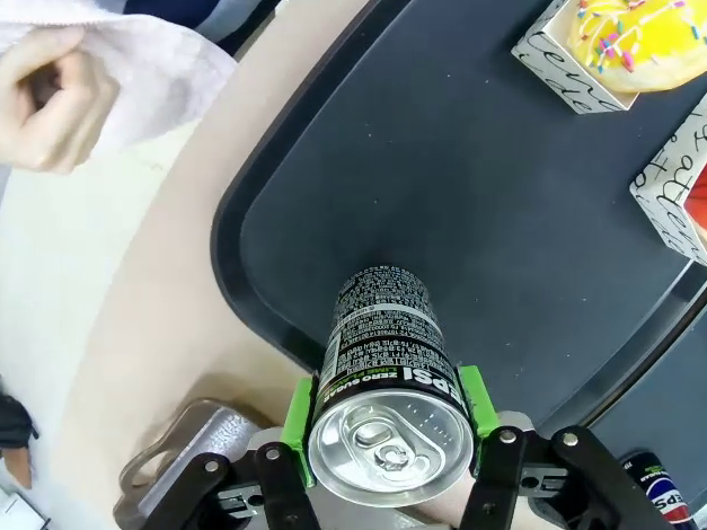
| depth order the spot at (213, 456) vs the spot at (594, 67) - farther | The spot at (594, 67). |
| the spot at (412, 429) distance from viewpoint | 11 centimeters. |
| the spot at (493, 476) depth (from camera) | 8 centimeters. |
| the spot at (420, 495) depth | 12 centimeters. |
| the spot at (219, 103) distance from lens | 21 centimeters. |
| the spot at (574, 173) distance from viewpoint | 20 centimeters. |
